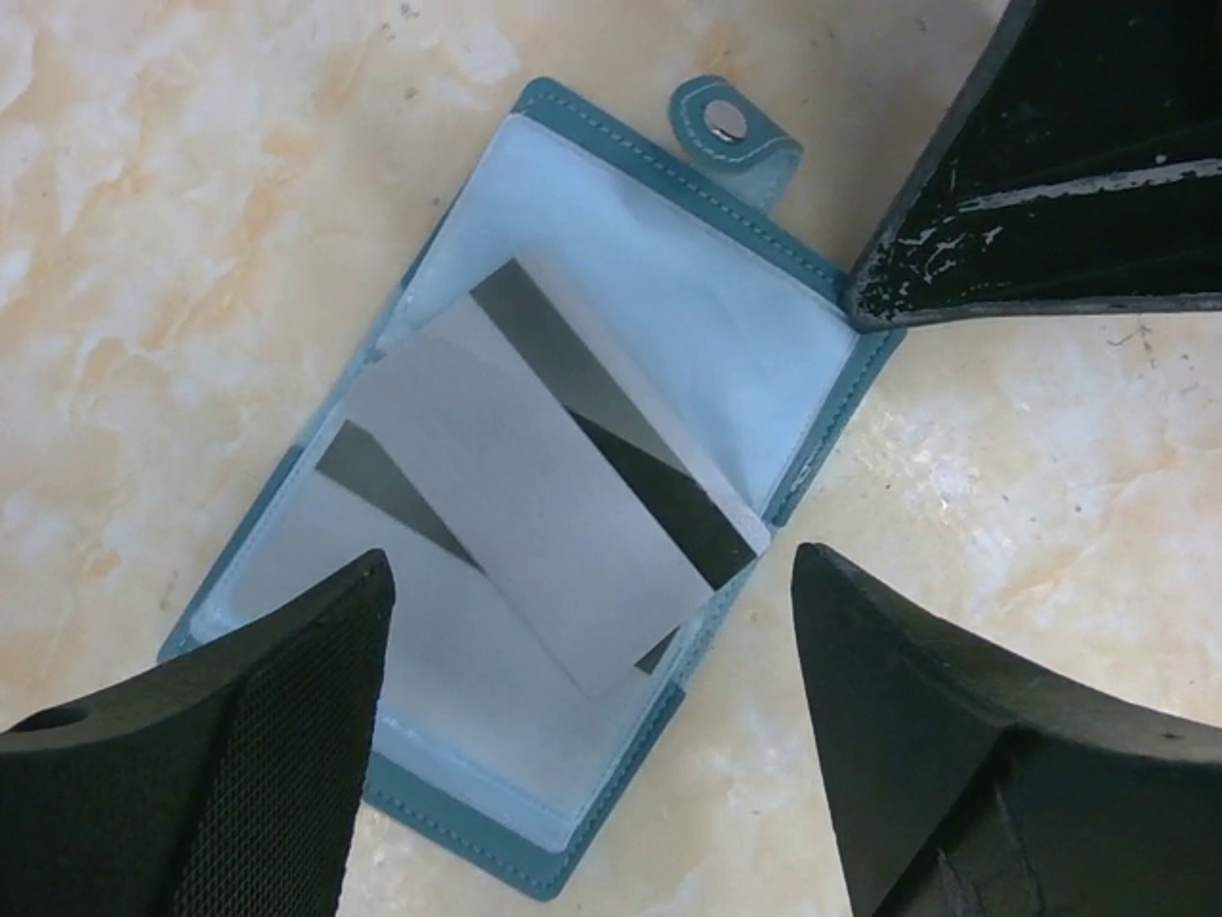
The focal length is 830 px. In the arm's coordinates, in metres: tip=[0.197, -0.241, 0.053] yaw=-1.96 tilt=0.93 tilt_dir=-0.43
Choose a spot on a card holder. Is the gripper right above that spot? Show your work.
Card holder: at (569, 434)
Where the gripper would land: (590, 554)
Gap right in the image ≈ -0.005 m
Gap up in the image ≈ 0.027 m
Image right, in the arm's axes = (cos(yaw), sin(yaw)) = (cos(-1.96), sin(-1.96)) = (-0.379, -0.925)
Image up, in the arm's axes = (-sin(yaw), cos(yaw)) = (0.925, -0.379)
Move = gap right · image right + gap up · image up = -0.005 · (-0.379, -0.925) + 0.027 · (0.925, -0.379) = (0.027, -0.006) m
New position = tip + move = (0.197, -0.241) + (0.027, -0.006) = (0.224, -0.247) m
Distance to move = √(0.027² + (-0.006)²) = 0.028 m
Lined up (within 0.02 m)? 0.028 ≥ 0.02, so no
